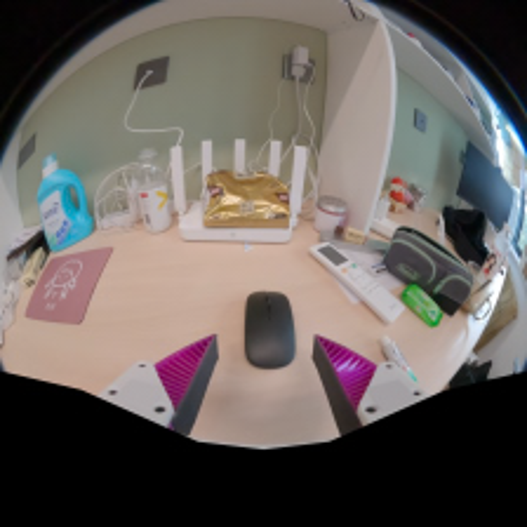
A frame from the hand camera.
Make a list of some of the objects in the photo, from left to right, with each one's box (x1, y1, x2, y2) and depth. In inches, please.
1. clear plastic bottle: [136, 148, 172, 233], 13.5 in
2. gold snack bag: [202, 169, 289, 228], 13.9 in
3. black computer mouse: [245, 292, 296, 369], 8.7 in
4. white remote control: [311, 242, 405, 325], 11.6 in
5. glass jar: [315, 195, 348, 233], 15.6 in
6. white marker pen: [381, 336, 416, 381], 8.0 in
7. green plastic case: [402, 285, 442, 327], 10.8 in

